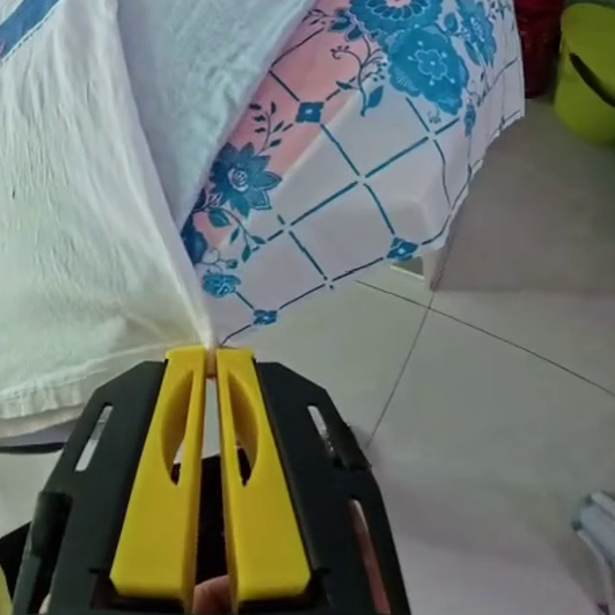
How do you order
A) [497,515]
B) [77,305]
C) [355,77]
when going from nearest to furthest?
[355,77] < [77,305] < [497,515]

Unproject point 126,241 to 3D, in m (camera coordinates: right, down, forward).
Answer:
(-0.101, -0.041, 0.200)

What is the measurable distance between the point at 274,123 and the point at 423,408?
3.016 feet

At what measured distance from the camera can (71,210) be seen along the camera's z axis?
8.91 inches

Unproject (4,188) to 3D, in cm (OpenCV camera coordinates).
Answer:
(-26.8, -12.4, 27.0)

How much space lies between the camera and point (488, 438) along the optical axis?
2.982 ft

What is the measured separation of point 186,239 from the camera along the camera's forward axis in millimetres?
194

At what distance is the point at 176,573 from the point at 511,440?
1.045m

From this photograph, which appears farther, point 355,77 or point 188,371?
point 355,77

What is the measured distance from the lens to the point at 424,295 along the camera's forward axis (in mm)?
1020

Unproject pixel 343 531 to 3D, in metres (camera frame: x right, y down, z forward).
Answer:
(0.009, 0.041, 0.064)

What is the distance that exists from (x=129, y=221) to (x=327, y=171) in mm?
113

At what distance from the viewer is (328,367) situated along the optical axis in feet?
3.493

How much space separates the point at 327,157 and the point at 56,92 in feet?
0.865

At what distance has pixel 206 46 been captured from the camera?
0.208 meters

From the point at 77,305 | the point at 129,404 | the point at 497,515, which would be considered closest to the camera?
the point at 129,404

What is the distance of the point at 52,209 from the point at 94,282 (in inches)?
3.39

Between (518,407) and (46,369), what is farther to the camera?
(518,407)

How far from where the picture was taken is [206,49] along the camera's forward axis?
0.682 ft

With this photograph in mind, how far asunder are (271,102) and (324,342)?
2.999ft

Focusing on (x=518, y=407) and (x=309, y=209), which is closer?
(x=309, y=209)

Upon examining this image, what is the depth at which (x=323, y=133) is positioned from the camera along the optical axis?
0.584ft

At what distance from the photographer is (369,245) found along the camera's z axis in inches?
7.76
